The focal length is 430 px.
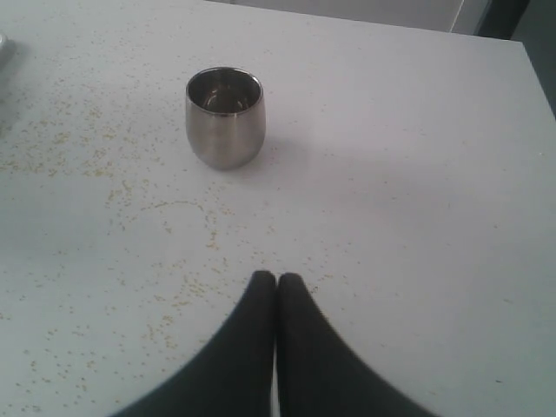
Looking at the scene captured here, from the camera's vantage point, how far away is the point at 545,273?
360 millimetres

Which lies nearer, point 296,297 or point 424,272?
point 296,297

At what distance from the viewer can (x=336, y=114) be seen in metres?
0.47

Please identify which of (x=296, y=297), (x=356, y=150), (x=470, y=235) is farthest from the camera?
(x=356, y=150)

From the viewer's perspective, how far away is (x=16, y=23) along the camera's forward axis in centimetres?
55.4

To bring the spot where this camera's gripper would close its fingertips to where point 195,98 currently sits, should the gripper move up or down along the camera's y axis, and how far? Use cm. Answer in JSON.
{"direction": "up", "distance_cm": 11.3}

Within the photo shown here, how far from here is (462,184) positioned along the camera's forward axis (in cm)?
41.9

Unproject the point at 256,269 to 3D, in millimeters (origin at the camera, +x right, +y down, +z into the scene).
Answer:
(-16, 65, 347)

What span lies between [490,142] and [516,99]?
92 millimetres

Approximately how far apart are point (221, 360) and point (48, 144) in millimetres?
416

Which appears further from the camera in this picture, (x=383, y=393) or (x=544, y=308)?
(x=544, y=308)

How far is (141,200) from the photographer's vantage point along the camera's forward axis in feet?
1.26

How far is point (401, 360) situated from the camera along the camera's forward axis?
0.31 meters

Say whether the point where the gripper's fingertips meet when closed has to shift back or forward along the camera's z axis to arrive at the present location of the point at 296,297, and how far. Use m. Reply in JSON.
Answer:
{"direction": "back", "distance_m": 0.020}

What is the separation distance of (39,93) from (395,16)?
29.44 inches

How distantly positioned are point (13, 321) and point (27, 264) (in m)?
0.05

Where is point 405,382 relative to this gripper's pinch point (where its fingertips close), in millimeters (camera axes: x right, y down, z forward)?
(89, 101, 178)

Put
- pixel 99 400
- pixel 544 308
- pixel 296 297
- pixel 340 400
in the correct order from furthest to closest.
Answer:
pixel 544 308, pixel 99 400, pixel 296 297, pixel 340 400

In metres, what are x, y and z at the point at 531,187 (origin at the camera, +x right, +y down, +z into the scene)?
(0.248, -0.003, 0.421)

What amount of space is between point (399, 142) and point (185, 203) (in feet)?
0.76

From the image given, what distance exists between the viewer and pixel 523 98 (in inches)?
20.12

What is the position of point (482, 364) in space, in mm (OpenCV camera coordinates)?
(147, 125, 309)

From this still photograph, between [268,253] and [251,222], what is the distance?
34mm

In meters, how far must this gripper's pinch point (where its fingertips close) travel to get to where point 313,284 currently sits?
0.23

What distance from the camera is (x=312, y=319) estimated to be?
91 mm

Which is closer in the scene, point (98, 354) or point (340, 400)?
point (340, 400)

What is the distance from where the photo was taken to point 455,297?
13.43 inches
